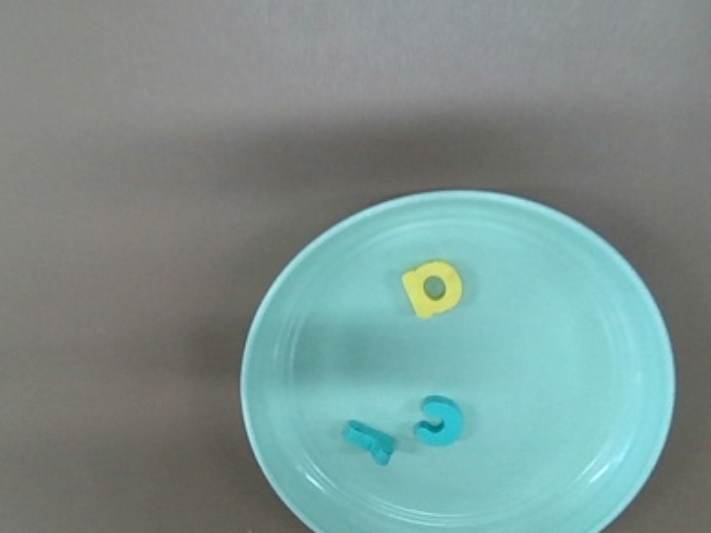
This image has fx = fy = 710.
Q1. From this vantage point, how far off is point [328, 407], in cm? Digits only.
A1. 35.5

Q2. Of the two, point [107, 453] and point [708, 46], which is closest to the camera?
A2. point [708, 46]

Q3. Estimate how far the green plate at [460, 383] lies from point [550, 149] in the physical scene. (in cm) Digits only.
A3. 11.8

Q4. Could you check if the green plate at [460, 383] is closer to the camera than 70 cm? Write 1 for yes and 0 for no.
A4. 1

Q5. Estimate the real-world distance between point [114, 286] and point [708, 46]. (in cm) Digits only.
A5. 29.3

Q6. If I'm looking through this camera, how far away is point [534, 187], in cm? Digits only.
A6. 32.9

